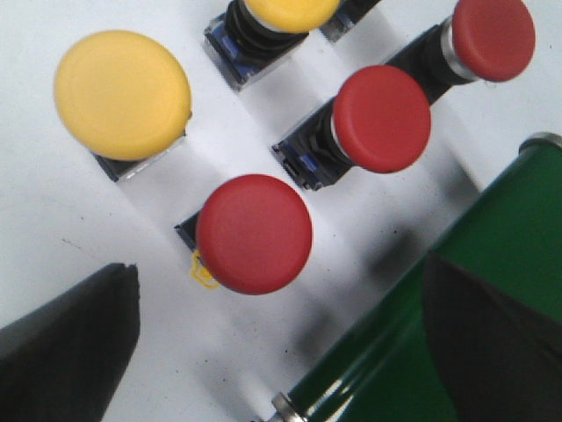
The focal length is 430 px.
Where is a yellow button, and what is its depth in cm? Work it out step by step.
Position in the image: (124, 92)
Edges: (78, 139), (167, 51)
Size in the image = sqrt((167 - 78)**2 + (139 - 51)**2) = 125 px
True size ~ 3.7 cm
Distance = focal length * true size / size in the image = 430 * 3.7 / 125 = 12.7 cm
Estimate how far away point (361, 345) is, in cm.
15.7
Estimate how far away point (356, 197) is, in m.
0.232
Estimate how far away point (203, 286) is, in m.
0.206
